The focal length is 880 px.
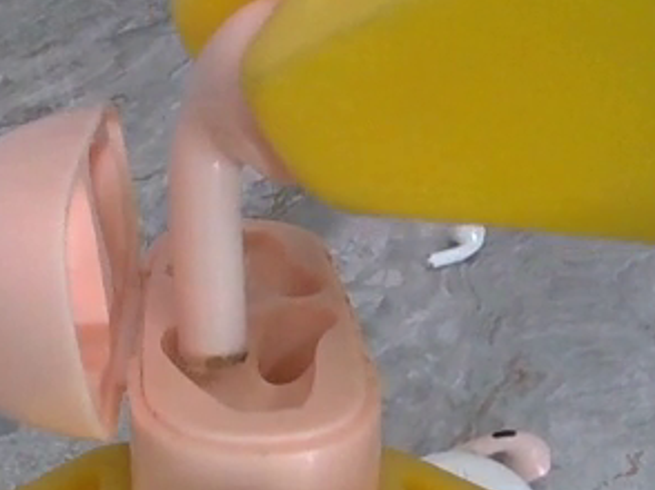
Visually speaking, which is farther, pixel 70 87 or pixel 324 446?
pixel 70 87

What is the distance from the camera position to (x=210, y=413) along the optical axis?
0.212 feet

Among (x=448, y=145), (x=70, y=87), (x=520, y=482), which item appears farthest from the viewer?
(x=70, y=87)

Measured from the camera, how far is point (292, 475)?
63 millimetres

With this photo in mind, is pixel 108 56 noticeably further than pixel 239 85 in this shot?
Yes

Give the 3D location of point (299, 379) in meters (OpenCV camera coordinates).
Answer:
(-0.002, 0.011, 0.072)

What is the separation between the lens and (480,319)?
1.188 feet

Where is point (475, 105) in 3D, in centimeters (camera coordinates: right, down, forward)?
(0.9, -0.9, 5.5)

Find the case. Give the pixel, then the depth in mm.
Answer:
[248,471], 62 mm

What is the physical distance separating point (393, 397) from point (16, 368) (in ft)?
0.900

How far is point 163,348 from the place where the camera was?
0.238ft

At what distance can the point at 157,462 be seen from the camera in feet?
0.211

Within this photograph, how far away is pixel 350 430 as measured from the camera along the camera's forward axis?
6.5 centimetres

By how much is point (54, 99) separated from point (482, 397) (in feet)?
0.996

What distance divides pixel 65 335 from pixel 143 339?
13 millimetres

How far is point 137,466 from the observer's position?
6.7 centimetres

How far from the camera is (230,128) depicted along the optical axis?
6.8cm
